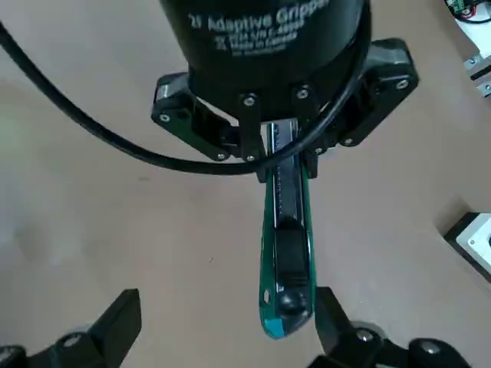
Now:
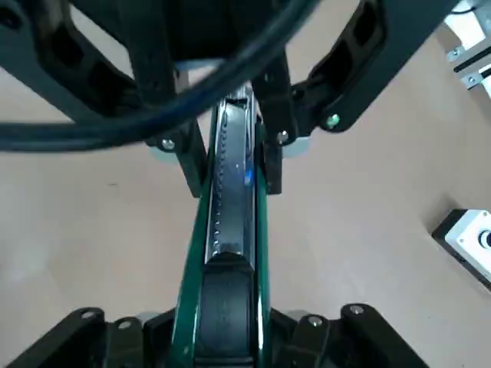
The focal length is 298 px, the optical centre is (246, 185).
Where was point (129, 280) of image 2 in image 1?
[154, 268]
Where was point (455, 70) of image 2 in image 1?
[472, 77]
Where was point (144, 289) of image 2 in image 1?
[168, 277]
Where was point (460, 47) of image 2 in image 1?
[477, 56]
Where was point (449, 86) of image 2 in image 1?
[465, 93]
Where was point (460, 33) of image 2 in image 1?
[478, 42]
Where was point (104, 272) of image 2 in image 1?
[132, 259]
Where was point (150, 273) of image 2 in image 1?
[174, 262]
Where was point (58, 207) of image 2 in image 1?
[92, 198]
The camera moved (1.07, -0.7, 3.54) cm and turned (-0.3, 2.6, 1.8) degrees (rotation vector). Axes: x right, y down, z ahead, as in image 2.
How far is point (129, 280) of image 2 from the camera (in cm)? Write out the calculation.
In image 1: (154, 268)
Lens distortion: small
Corrected for the turn = (154, 268) rotated by (0.3, -2.6, -1.8) degrees = (142, 271)
Disparity in x = 142 - 129 = 13 px
Pixels from centre = 142 - 246 = -104 px
Depth = (focal length * move right - pixels from centre * move ahead) / disparity = (298 * 1.07 - (-104) * 3.54) / 13 = (318.86 - (-368.16)) / 13 = 687.02 / 13 = 52.8 cm
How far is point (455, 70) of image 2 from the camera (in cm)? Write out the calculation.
In image 1: (472, 77)
Lens distortion: small
Corrected for the turn = (472, 77) rotated by (0.3, -2.6, -1.8) degrees = (448, 72)
Disparity in x = 448 - 455 = -7 px, too small to triangulate
Depth ~ 54.8 cm
